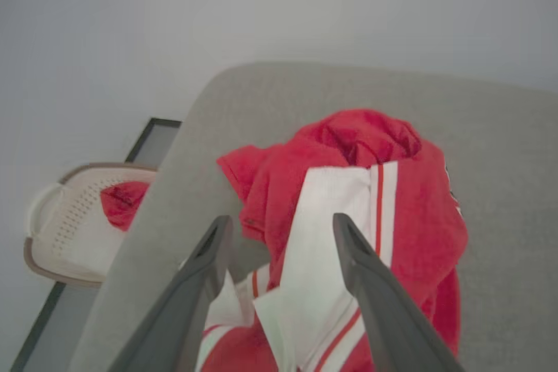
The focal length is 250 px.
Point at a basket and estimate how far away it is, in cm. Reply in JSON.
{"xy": [73, 242], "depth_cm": 53.2}
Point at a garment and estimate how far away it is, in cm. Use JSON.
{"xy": [360, 153], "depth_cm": 20.1}
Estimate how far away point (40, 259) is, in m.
0.46
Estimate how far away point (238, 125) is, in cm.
33.1
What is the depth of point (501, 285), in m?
0.20
